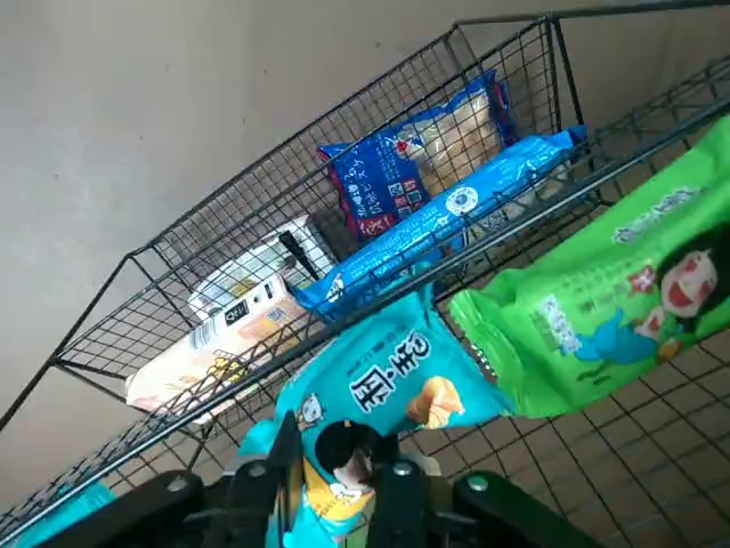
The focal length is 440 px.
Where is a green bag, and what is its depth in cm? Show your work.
Location: (616, 297)
Opposite edges: (589, 224), (676, 354)
Span in the image = sqrt((676 - 589)^2 + (354 - 224)^2) = 156 px
Real span ≈ 4.8 cm
Distance = focal length * real span / span in the image = 440 * 4.8 / 156 = 13.5 cm
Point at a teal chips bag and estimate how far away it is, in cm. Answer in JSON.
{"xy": [388, 378], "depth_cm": 13.3}
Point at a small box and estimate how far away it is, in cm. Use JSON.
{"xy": [218, 344], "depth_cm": 32.7}
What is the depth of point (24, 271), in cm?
52.2
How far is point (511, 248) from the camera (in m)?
0.329
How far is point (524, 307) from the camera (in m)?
0.140
